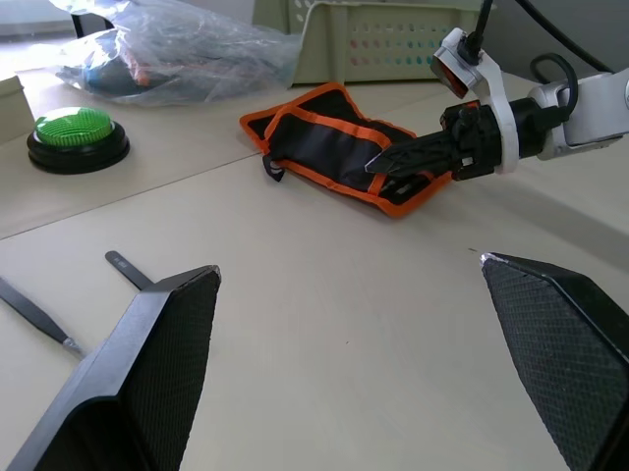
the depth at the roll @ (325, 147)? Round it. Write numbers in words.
fifteen inches
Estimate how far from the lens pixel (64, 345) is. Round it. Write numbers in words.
eight inches
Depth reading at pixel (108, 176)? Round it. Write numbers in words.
fourteen inches
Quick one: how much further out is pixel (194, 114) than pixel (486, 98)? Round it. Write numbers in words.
six inches
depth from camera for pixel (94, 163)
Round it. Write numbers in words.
fourteen inches
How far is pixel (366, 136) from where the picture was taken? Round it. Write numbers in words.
fourteen inches
